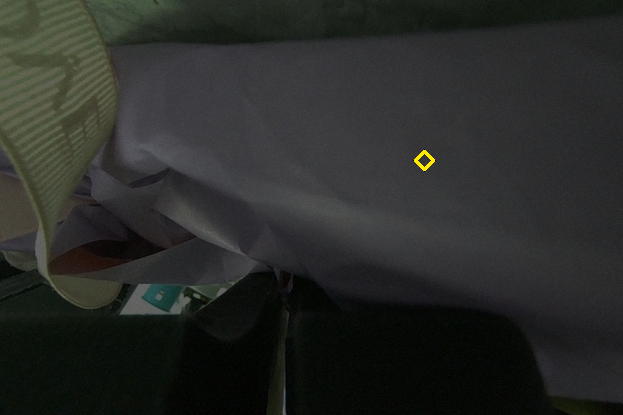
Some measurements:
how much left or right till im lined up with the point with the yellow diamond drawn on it right 2.7 centimetres
